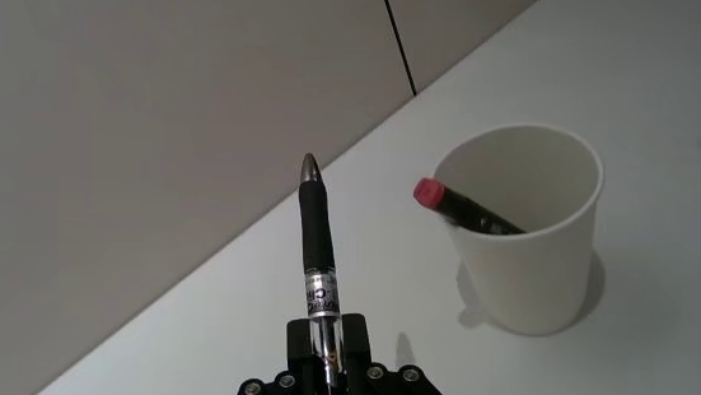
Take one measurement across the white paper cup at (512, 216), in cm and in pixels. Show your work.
Real span ≈ 11.9 cm
Edges: (497, 320), (527, 125)
Span in pixels = √((527 - 497)² + (320 - 125)²) = 197 px
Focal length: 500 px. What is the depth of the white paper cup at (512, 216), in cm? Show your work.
Distance from the camera = focal length × real span / span in pixels = 500 × 11.9 / 197 = 30.2 cm
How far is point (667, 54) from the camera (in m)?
0.42
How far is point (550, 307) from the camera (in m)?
0.28
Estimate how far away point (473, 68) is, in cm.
49.0
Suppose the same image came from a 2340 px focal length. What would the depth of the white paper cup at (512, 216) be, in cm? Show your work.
Distance from the camera = focal length × real span / span in pixels = 2340 × 11.9 / 197 = 141.4 cm
